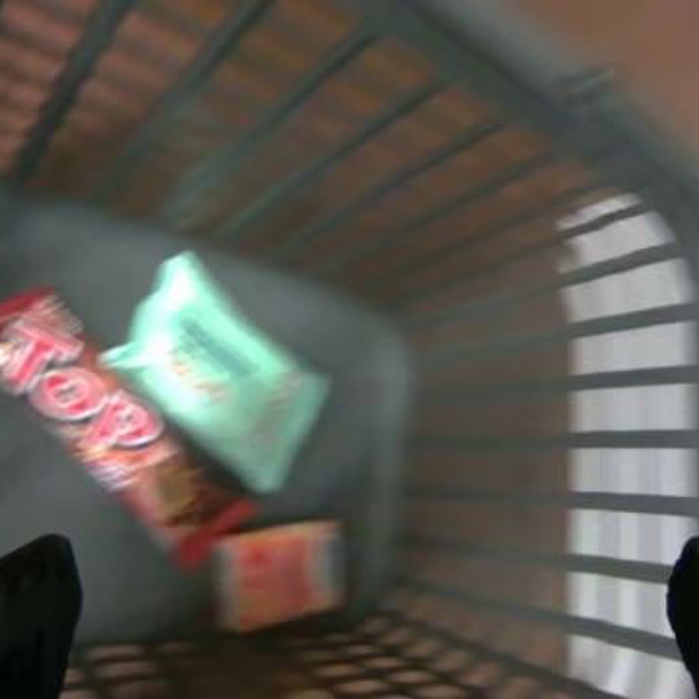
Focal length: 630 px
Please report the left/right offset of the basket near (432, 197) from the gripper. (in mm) right: 32 millimeters
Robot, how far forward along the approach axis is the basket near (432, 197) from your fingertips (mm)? 254 millimeters
